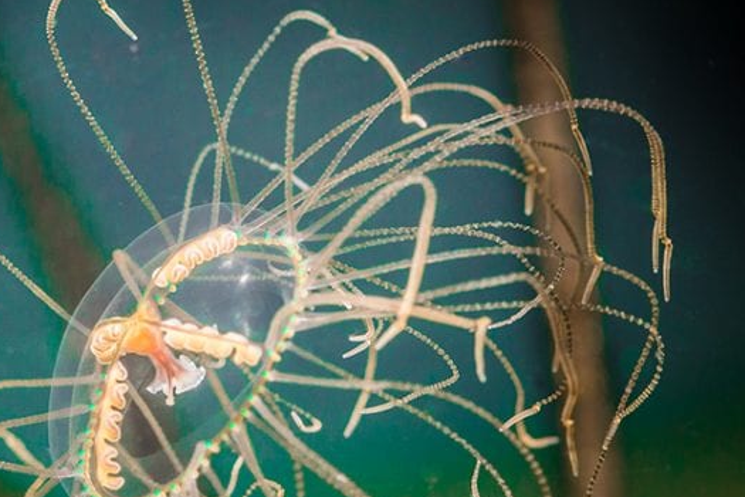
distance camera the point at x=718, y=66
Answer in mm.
Roughly 147 millimeters from the viewpoint.
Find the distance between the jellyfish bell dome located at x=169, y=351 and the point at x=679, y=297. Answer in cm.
About 4 centimeters apart.
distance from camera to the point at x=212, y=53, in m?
0.14 meters or so.
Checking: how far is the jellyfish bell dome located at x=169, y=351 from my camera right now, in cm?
The camera is 13 centimeters from the jellyfish bell dome located at x=169, y=351.
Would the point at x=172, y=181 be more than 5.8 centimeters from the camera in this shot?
yes
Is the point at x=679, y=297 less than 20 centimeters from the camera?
yes
